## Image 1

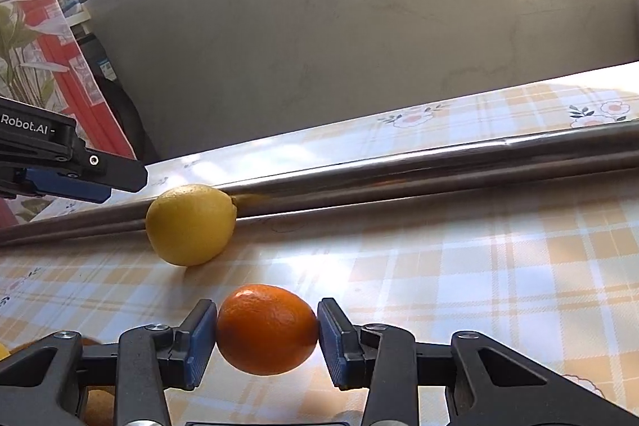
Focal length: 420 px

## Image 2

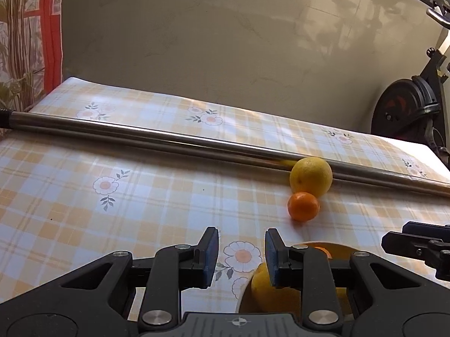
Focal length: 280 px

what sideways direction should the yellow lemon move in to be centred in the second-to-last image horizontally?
right
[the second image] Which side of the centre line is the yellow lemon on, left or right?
right
